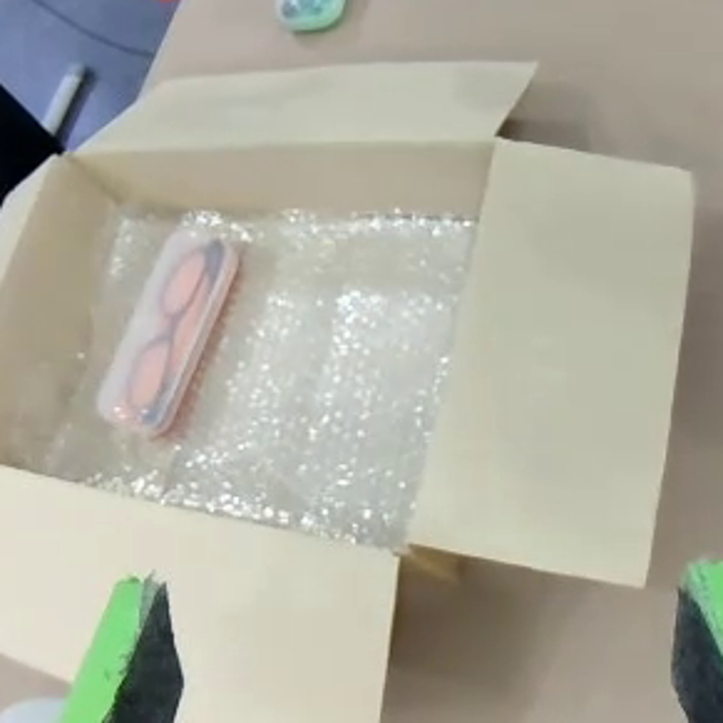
Q: Where should a robot be, right or left of the pale pink case at (170, 334), to push it away from the side edge of the picture it's nearest? Answer in JSON.
A: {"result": "left"}
Q: Which half of the picture (left or right) would you mask so that the pale pink case at (170, 334) stays visible? Answer in JSON.
A: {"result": "right"}
